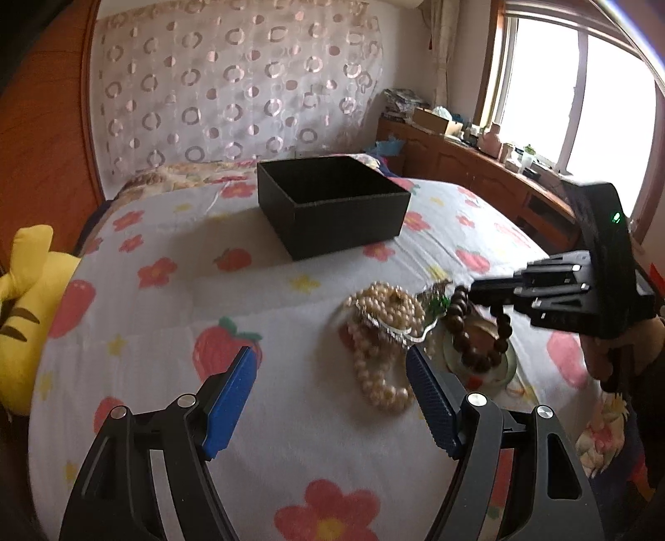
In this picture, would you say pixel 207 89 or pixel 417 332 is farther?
pixel 207 89

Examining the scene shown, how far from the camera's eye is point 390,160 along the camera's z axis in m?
1.759

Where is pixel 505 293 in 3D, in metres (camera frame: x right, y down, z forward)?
(0.144, 0.008, 0.177)

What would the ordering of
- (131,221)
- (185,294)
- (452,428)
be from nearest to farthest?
(452,428)
(185,294)
(131,221)

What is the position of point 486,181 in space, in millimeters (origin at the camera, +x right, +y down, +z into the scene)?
(907, -597, 1214)

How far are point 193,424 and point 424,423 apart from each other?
131 mm

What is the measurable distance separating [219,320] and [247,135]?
200.8 centimetres

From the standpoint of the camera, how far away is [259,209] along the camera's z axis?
301 mm

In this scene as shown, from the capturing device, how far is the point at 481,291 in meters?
0.195

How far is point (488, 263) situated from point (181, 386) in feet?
1.098

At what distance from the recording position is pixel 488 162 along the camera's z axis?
3.819 ft

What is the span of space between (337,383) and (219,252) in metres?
0.166

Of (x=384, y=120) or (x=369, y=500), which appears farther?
(x=384, y=120)

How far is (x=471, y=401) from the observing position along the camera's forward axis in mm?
66

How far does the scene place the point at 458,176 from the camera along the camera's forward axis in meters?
1.400

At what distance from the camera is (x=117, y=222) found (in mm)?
258

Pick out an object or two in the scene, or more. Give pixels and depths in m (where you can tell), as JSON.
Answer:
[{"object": "open black box", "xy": [332, 204], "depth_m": 0.207}, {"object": "pearl necklace", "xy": [385, 333]}, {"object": "brown wooden bead bracelet", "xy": [478, 333]}, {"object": "yellow plush toy", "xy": [28, 307]}, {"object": "cluttered wooden cabinet", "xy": [478, 167], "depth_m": 1.240}]

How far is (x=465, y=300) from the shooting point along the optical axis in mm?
200
